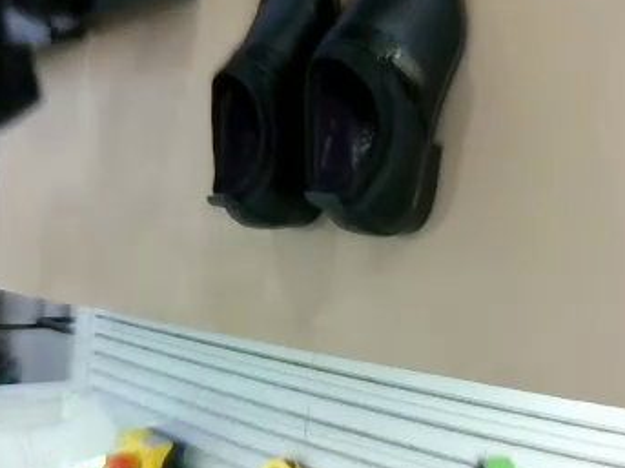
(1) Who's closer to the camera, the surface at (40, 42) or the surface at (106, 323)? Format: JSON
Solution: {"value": "surface at (40, 42)"}
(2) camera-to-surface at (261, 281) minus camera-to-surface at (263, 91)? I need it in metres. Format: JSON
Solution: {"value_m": 0.112}
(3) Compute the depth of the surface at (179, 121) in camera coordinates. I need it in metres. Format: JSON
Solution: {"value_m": 0.709}
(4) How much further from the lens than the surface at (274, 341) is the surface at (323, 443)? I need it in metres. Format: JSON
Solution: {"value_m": 0.123}
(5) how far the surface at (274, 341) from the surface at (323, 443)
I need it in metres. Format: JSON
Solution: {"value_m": 0.191}
